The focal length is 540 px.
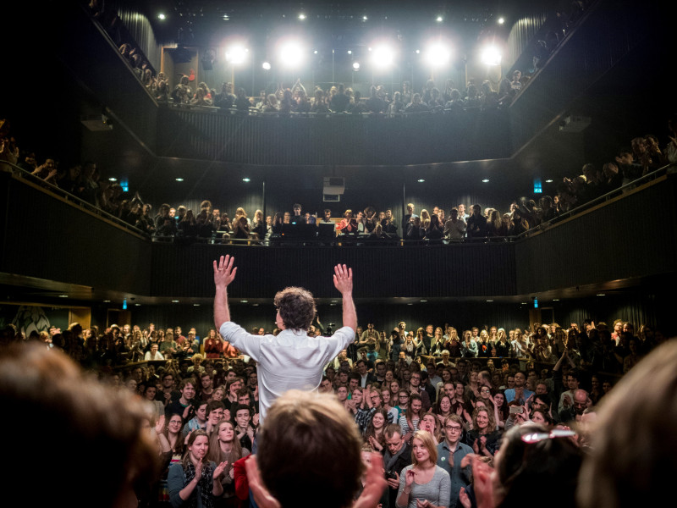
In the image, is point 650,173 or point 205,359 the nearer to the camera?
point 650,173

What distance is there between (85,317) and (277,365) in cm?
1661

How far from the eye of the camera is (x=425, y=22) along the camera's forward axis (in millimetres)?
18344

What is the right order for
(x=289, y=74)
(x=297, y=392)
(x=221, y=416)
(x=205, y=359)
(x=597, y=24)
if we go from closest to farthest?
(x=297, y=392) < (x=221, y=416) < (x=597, y=24) < (x=205, y=359) < (x=289, y=74)

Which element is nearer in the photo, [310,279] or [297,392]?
[297,392]

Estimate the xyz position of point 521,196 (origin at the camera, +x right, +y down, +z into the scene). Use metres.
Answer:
(6.81, -2.15, 19.91)

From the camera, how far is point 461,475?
5.77 m

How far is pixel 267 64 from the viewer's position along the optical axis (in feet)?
65.7

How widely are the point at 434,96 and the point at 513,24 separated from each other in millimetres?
4974

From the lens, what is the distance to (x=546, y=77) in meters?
13.0

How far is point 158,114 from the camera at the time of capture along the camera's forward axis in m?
15.5

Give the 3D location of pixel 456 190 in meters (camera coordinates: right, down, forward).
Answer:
(4.46, -2.38, 20.23)

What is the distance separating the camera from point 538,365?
502 inches

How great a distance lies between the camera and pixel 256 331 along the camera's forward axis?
1712 cm

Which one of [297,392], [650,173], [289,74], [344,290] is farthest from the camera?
[289,74]

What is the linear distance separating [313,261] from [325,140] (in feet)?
12.7

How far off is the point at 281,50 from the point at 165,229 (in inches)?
323

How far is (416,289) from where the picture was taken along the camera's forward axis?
1566 centimetres

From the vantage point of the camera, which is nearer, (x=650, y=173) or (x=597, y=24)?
(x=650, y=173)

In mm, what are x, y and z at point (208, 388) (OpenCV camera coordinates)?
(-2276, 2350, 9391)

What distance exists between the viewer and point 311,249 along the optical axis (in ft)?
51.3

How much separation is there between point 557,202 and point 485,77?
8621mm

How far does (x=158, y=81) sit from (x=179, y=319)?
27.0 ft
